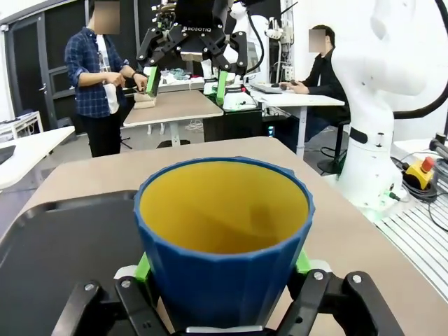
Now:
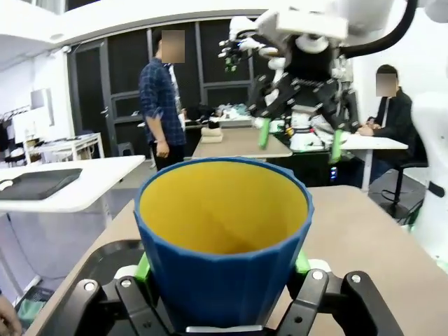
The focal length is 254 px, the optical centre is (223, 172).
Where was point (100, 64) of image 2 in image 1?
[37, 40]
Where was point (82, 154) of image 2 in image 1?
[22, 135]
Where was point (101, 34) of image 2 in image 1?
[37, 9]
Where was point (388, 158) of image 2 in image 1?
[326, 115]
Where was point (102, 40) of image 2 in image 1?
[39, 15]
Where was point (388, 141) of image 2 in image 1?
[324, 98]
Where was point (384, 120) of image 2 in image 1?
[319, 78]
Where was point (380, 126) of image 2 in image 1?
[316, 84]
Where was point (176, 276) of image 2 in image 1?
on the gripper
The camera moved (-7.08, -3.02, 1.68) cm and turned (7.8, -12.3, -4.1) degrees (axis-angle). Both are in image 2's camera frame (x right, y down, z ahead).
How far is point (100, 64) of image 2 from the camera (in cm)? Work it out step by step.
Same point in image 1: (37, 40)
Lens distortion: too large to triangulate
Depth by eye ~ 419.2 cm
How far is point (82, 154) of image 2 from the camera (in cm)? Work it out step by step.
Same point in image 1: (22, 135)
Lens distortion: too large to triangulate
Depth by eye ~ 360.0 cm
